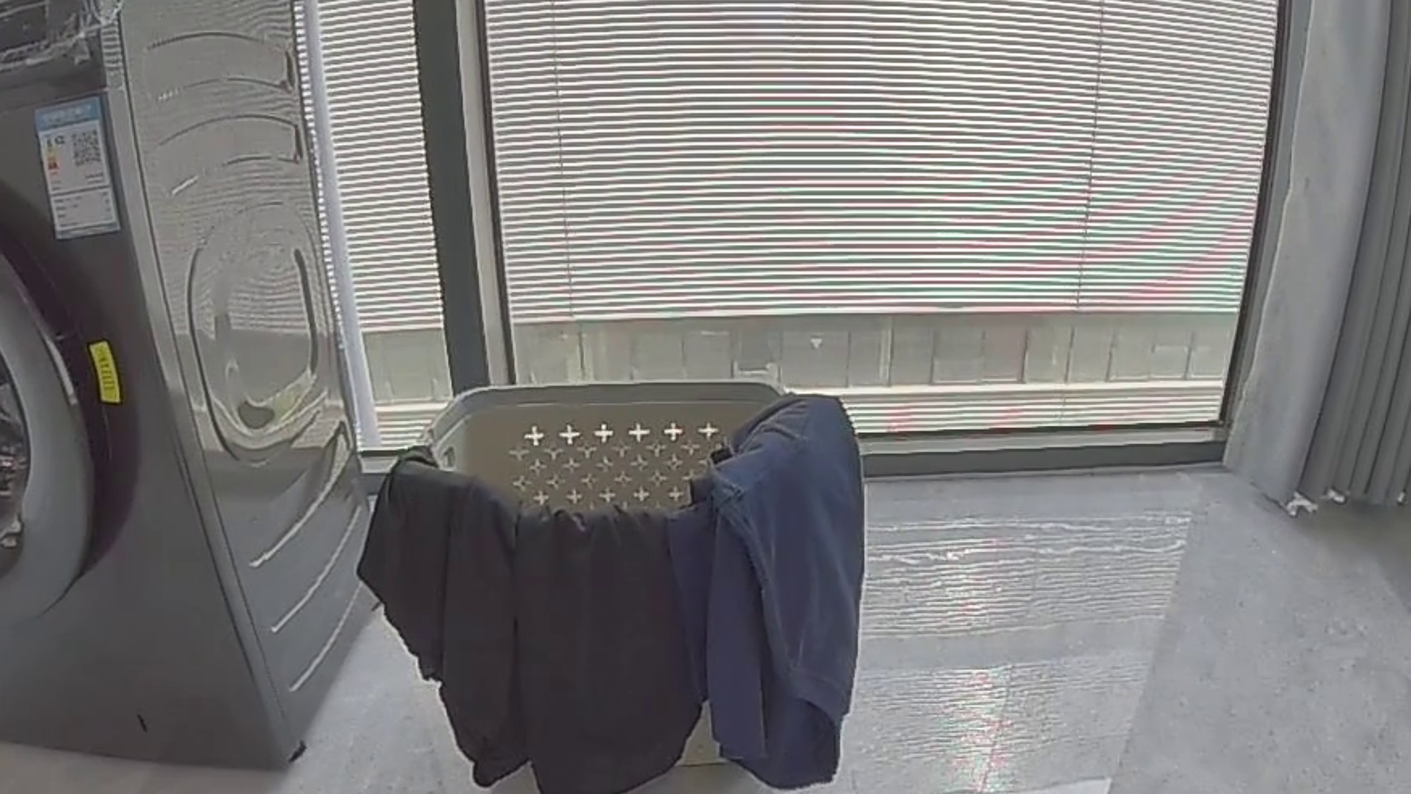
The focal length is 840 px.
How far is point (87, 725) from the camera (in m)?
0.826
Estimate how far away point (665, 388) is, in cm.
94.8
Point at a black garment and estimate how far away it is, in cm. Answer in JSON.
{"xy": [544, 617], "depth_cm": 73.2}
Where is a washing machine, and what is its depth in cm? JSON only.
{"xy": [28, 213], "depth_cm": 58.4}
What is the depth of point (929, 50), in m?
1.291
